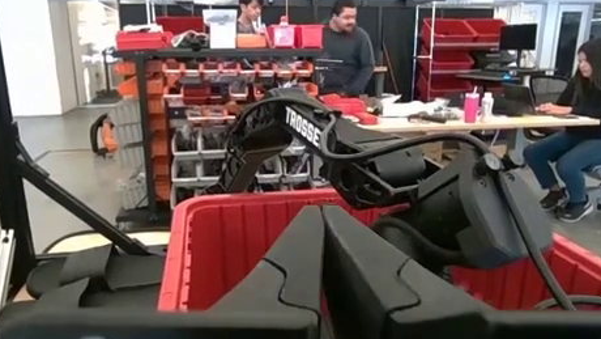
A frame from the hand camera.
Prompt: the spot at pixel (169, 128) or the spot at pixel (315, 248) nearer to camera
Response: The spot at pixel (315, 248).

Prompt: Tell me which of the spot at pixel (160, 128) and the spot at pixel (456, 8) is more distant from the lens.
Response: The spot at pixel (456, 8).

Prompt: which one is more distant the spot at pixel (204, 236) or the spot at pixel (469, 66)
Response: The spot at pixel (469, 66).

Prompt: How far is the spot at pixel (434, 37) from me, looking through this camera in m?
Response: 4.80 m.

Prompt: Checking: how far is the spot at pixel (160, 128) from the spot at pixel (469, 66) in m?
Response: 3.77 m.

